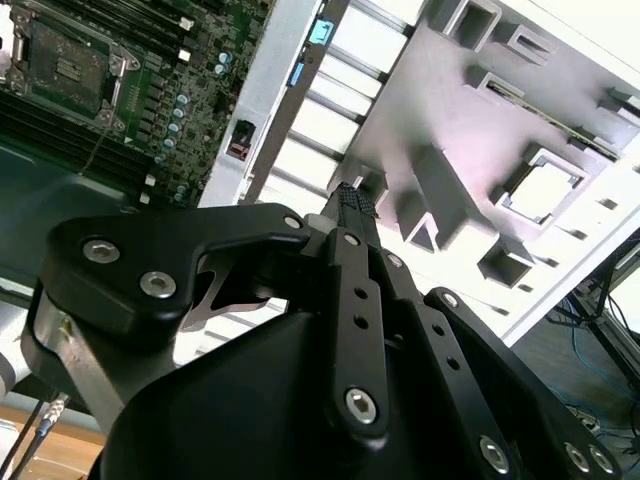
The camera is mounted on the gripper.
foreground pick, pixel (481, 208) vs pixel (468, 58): pixel (468, 58)
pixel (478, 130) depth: 35 cm
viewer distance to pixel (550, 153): 34 cm
